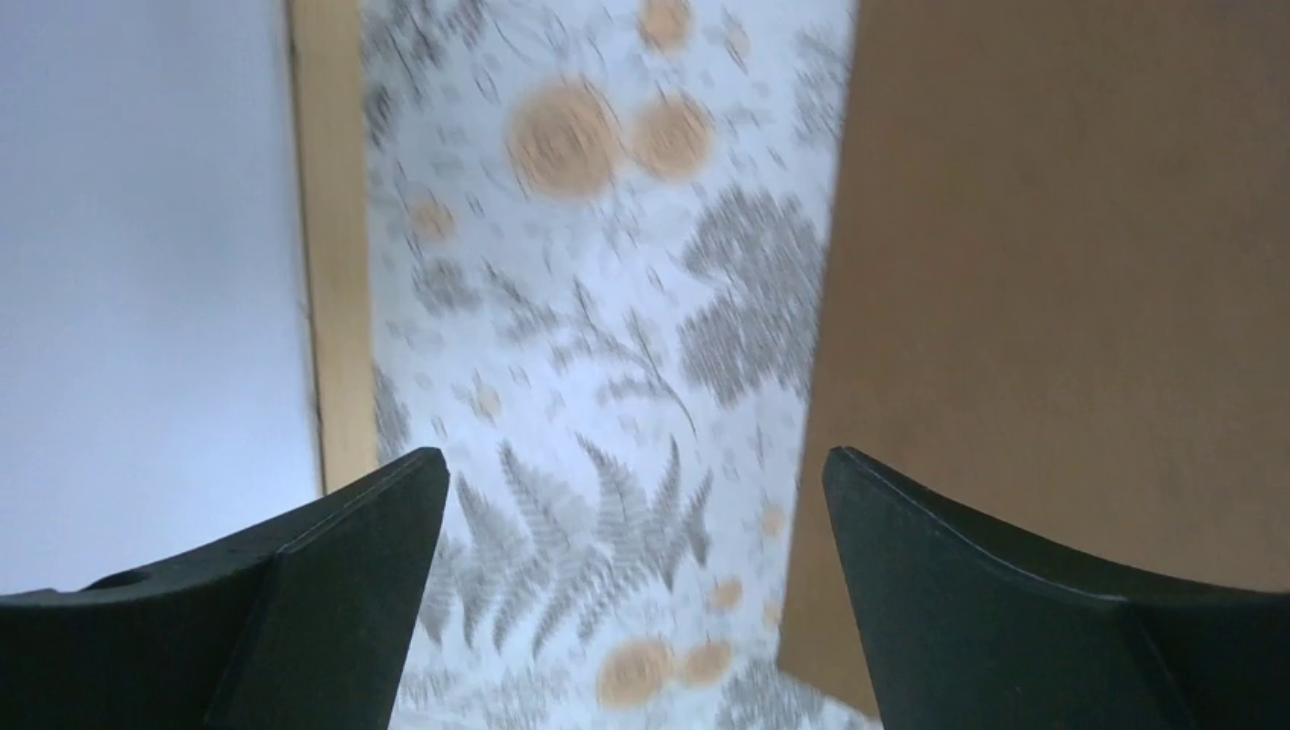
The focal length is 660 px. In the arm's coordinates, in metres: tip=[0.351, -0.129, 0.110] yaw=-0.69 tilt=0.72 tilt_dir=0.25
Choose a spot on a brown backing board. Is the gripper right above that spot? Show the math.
Brown backing board: pixel (1054, 353)
Spot straight below the gripper: (514, 346)
Offset right in the picture ≈ 0.150 m
Offset up in the picture ≈ 0.005 m
Picture right, in the arm's axes = (cos(yaw), sin(yaw)) = (cos(-0.69), sin(-0.69)) = (0.771, -0.637)
Picture up, in the arm's axes = (-sin(yaw), cos(yaw)) = (0.637, 0.771)
Move = offset right · picture right + offset up · picture up = 0.150 · (0.771, -0.637) + 0.005 · (0.637, 0.771) = (0.119, -0.092) m
New position = tip + move = (0.351, -0.129) + (0.119, -0.092) = (0.470, -0.221) m
Length of the move = √(0.119² + (-0.092)²) = 0.150 m
Lined up (within 0.02 m)? 0.150 ≥ 0.02, so no
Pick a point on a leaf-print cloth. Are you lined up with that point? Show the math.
Leaf-print cloth: pixel (603, 133)
Spot straight below the gripper: (514, 346)
Offset right in the picture ≈ 0.035 m
Offset up in the picture ≈ 0.073 m
Picture right, in the arm's axes = (cos(yaw), sin(yaw)) = (cos(-0.69), sin(-0.69)) = (0.771, -0.637)
Picture up, in the arm's axes = (-sin(yaw), cos(yaw)) = (0.637, 0.771)
Move = offset right · picture right + offset up · picture up = 0.035 · (0.771, -0.637) + 0.073 · (0.637, 0.771) = (0.073, 0.034) m
New position = tip + move = (0.351, -0.129) + (0.073, 0.034) = (0.424, -0.095) m
Length of the move = √(0.073² + 0.034²) = 0.081 m
Lined up (within 0.02 m)? 0.081 ≥ 0.02, so no
